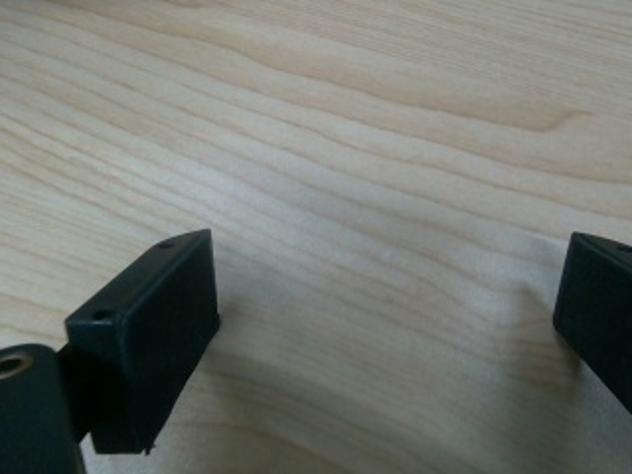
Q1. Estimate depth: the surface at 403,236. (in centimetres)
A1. 11.1cm

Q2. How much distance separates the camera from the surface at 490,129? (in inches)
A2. 4.9in

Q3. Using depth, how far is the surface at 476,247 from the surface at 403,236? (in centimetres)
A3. 1.9cm

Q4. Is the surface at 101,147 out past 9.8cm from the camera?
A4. yes

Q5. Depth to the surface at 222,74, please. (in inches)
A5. 5.6in

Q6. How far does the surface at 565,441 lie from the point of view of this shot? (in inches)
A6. 3.4in

